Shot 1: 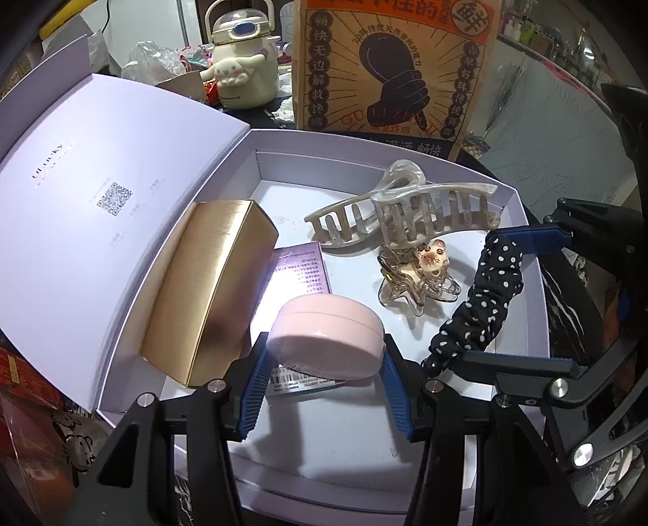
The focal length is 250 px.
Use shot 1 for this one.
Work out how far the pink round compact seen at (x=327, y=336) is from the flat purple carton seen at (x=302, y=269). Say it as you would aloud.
Seven centimetres.
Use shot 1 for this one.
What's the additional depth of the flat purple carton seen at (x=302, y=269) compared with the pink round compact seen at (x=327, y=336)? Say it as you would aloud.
Seven centimetres.
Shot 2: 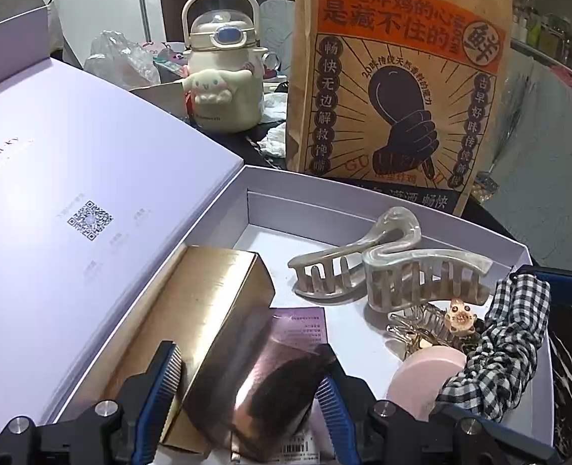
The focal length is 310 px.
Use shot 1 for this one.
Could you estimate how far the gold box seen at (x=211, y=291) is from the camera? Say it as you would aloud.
Eleven centimetres.
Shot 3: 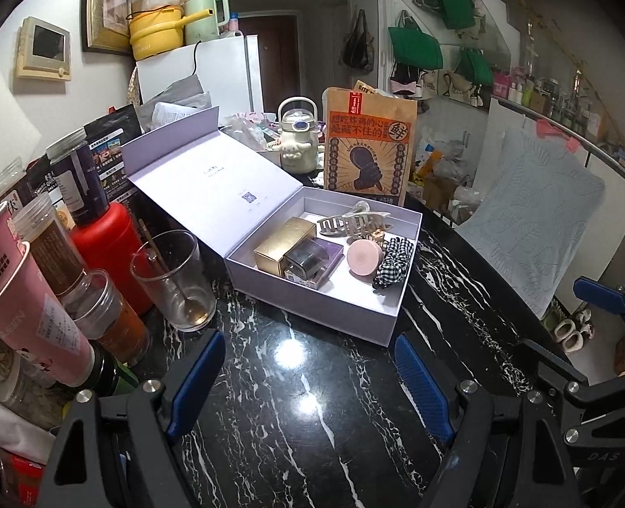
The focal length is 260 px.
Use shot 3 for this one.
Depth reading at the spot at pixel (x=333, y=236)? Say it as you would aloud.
Forty-four centimetres.
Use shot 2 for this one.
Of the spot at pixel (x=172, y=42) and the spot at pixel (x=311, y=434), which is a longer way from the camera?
The spot at pixel (x=172, y=42).
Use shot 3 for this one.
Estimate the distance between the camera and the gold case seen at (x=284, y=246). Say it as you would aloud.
Thirty-six centimetres.
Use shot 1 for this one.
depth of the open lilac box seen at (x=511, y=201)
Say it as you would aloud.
Fifteen centimetres.
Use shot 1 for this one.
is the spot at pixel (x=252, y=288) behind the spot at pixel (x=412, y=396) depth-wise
Yep.
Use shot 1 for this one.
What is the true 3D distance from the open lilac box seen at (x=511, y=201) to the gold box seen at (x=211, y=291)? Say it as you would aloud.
Twenty-two centimetres.
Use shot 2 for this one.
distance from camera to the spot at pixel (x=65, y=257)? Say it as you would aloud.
Twelve centimetres.
